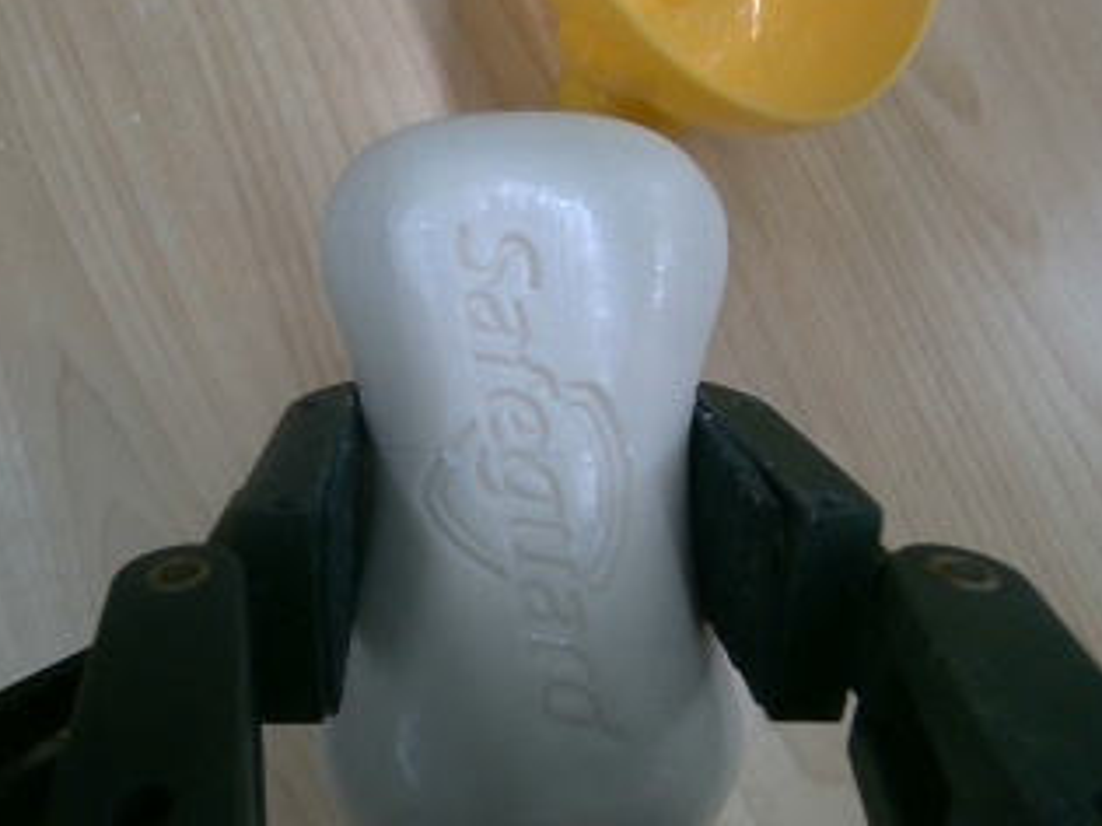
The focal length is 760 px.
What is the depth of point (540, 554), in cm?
8.3
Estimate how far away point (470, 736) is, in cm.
8.2
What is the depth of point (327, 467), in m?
0.078
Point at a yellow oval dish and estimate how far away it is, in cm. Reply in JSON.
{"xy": [753, 43], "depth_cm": 13.8}
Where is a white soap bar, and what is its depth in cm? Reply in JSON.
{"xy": [526, 225], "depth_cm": 8.2}
